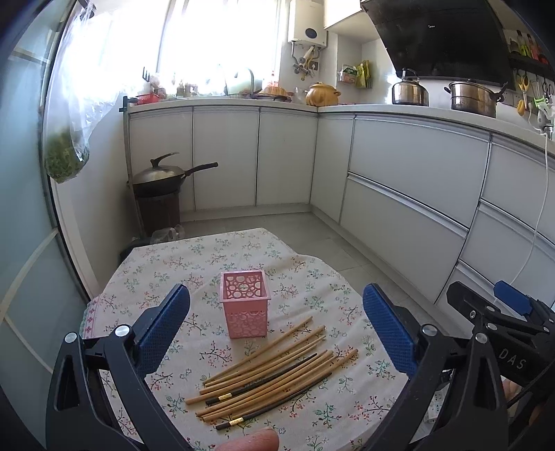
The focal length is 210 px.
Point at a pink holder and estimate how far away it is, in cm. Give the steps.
Location: (245, 308)
Endpoints: (222, 305), (268, 302)
Size in the image = √((268 − 222)² + (305 − 302)²) = 46 px
True size ≈ 7.0 cm
Distance from the camera = focal length × true size / size in the image = 210 × 7.0 / 46 = 32.0 cm
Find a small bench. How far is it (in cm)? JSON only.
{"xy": [166, 263], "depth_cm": 51.1}
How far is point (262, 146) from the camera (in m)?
1.289
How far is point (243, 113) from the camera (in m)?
1.158
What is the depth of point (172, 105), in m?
0.985
